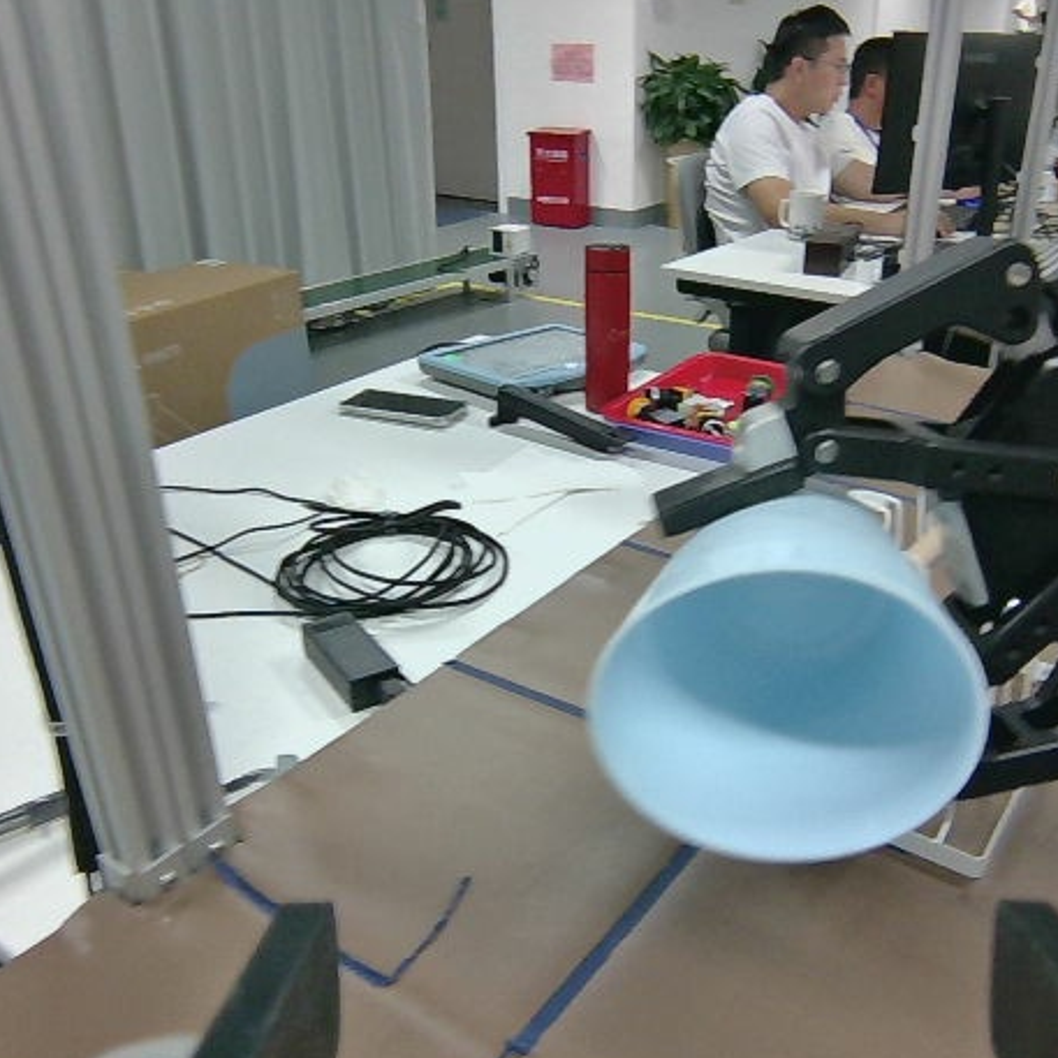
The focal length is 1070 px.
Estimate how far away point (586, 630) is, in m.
0.813
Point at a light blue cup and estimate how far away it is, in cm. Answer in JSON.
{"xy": [788, 707], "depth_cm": 29.3}
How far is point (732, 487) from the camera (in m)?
0.281
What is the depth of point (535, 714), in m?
0.717
